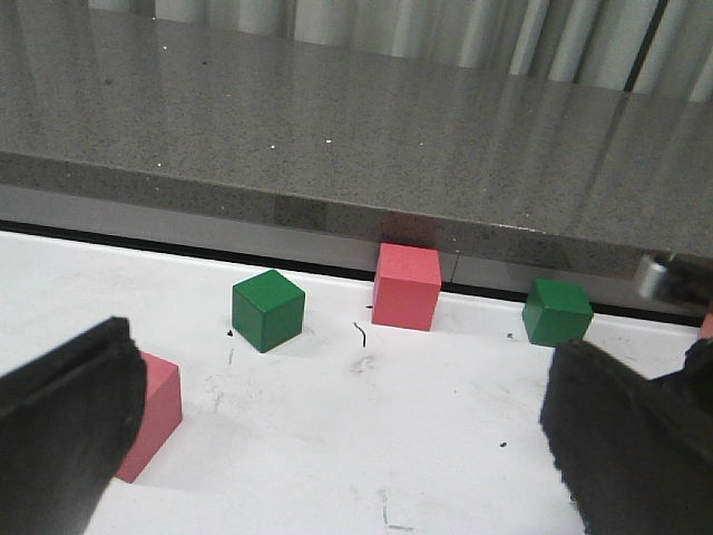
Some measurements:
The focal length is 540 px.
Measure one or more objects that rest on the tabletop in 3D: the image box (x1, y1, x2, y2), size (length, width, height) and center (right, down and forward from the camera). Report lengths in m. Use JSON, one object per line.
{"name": "green block", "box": [232, 270, 305, 352], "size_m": [0.048, 0.047, 0.049], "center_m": [-0.081, 0.043, 0.500]}

